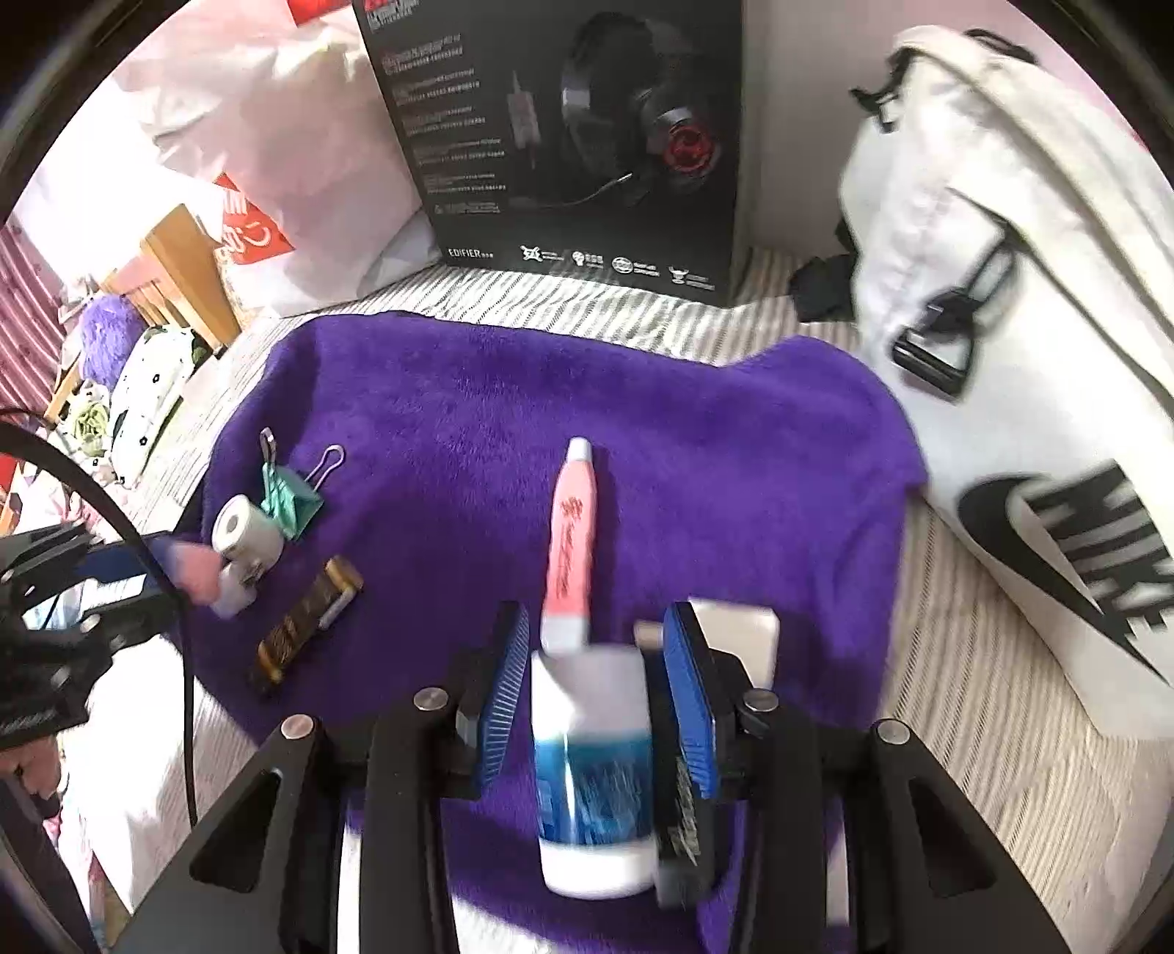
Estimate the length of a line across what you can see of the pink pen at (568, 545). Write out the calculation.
Real span ≈ 1.6 cm
Edges: (549, 544), (593, 547)
Apparent span = sqrt((593 - 549)^2 + (547 - 544)^2) = 44 px
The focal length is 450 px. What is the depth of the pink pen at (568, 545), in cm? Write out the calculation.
Depth = focal length * real span / apparent span = 450 * 1.6 / 44 = 16.4 cm
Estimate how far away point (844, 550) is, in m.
0.147
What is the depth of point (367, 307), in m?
0.289
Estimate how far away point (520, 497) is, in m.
0.191
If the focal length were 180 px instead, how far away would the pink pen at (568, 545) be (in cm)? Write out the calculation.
Depth = focal length * real span / apparent span = 180 * 1.6 / 44 = 6.5 cm
